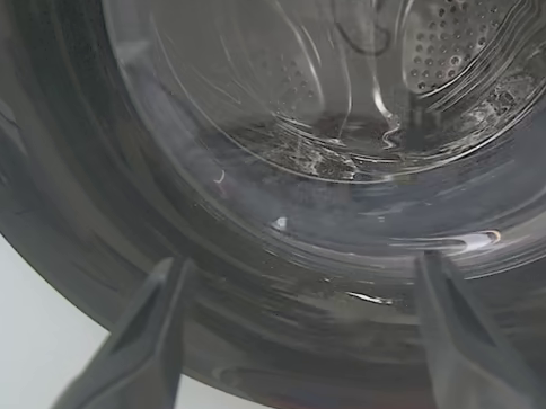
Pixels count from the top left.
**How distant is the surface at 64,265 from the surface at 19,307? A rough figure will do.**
9 cm

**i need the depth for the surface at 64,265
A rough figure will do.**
33 cm

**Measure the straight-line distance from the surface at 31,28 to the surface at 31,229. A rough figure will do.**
11 cm

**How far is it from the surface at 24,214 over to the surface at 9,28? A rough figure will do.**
10 cm

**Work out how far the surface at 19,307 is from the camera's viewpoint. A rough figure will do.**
39 cm

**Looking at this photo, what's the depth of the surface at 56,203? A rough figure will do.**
31 cm

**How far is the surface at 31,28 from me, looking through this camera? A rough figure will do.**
28 cm

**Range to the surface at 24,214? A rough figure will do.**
31 cm

